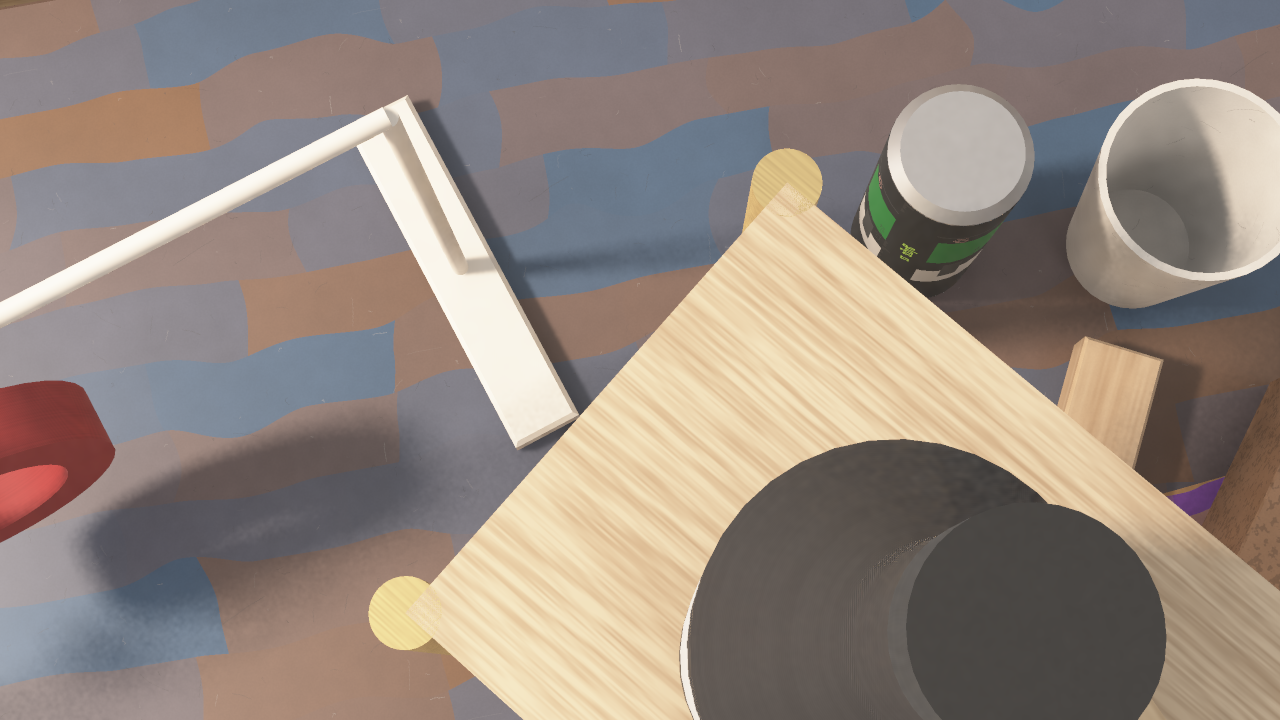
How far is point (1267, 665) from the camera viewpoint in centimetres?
49.7

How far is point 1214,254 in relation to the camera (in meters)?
0.72

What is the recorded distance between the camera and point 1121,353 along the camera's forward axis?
2.386 feet

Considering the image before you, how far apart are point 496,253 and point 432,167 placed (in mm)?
46

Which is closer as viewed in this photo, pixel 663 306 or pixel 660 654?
pixel 660 654

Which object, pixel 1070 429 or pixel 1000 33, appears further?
pixel 1000 33

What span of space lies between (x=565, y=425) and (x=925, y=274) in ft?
0.54

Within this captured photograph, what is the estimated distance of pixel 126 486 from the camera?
74.5cm

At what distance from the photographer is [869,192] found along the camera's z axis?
687 mm

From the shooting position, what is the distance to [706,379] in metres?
0.51

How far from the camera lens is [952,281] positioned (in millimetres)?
733

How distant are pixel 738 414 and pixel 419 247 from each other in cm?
27.6

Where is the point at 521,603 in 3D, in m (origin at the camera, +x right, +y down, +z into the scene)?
(-0.034, 0.070, 0.502)

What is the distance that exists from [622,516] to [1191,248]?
1.170 feet

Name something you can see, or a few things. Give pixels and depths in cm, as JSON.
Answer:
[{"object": "can", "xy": [944, 184], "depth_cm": 62.6}]

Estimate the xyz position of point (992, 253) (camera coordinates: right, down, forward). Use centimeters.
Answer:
(15.3, -4.6, 75.9)

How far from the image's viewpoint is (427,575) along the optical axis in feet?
2.42

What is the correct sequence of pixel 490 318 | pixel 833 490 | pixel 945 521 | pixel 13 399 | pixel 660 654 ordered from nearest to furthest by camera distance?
pixel 945 521 < pixel 833 490 < pixel 660 654 < pixel 13 399 < pixel 490 318
